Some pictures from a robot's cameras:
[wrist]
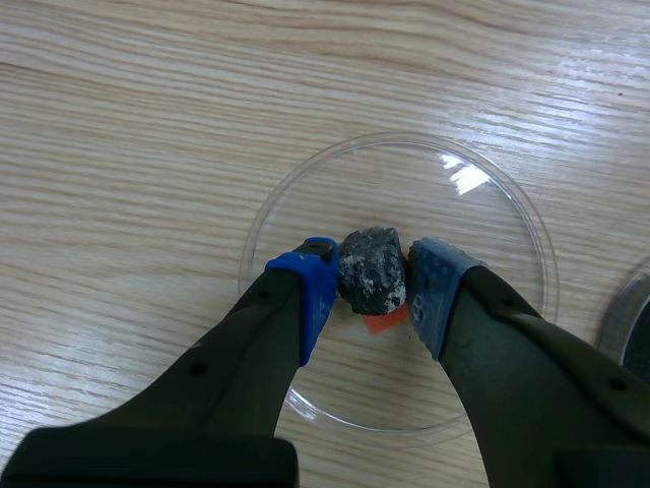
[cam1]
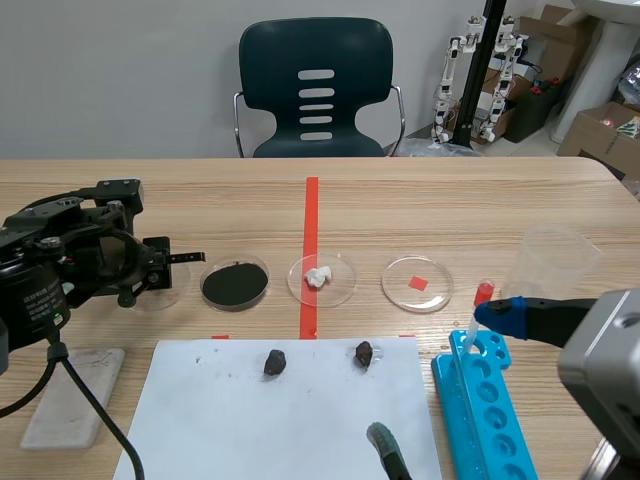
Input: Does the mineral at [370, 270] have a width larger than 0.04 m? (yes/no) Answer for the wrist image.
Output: No.
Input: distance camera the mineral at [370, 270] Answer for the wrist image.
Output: The scene depth at the mineral at [370, 270] is 0.129 m.
